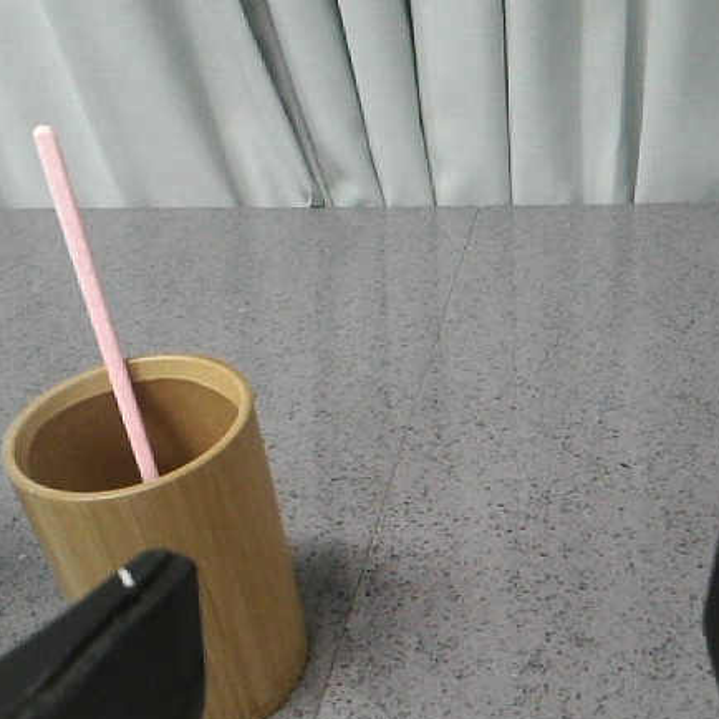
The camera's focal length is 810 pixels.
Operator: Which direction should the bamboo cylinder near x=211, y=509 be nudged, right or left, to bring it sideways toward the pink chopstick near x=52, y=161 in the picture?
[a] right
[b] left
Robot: [b]
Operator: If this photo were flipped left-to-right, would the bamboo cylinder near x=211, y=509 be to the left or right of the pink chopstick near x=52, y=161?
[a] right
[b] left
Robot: [b]
